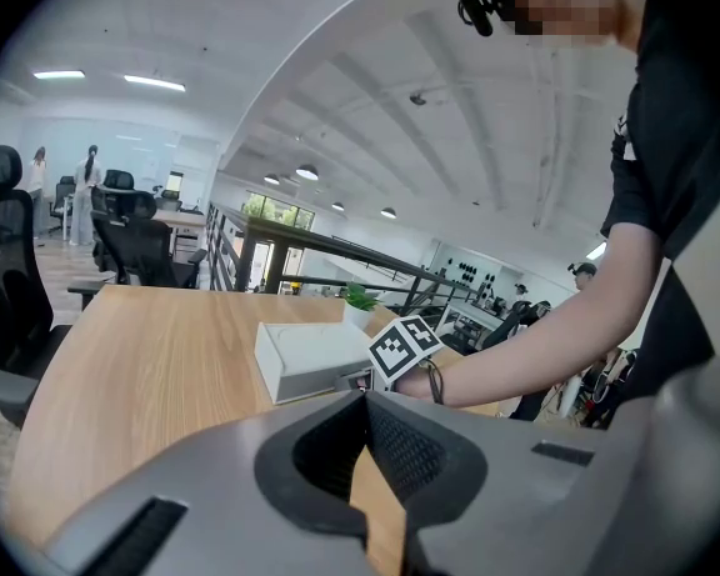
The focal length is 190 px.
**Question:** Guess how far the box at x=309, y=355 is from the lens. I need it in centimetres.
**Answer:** 33.6 centimetres

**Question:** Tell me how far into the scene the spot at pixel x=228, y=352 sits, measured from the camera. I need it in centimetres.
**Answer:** 34.2 centimetres

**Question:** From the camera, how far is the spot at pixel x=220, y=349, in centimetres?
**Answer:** 34.2 centimetres

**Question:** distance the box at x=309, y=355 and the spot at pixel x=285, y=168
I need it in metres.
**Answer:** 7.201 metres

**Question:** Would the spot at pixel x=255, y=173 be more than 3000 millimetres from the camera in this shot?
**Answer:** yes

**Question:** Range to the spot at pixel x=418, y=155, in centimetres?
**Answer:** 378.6 centimetres

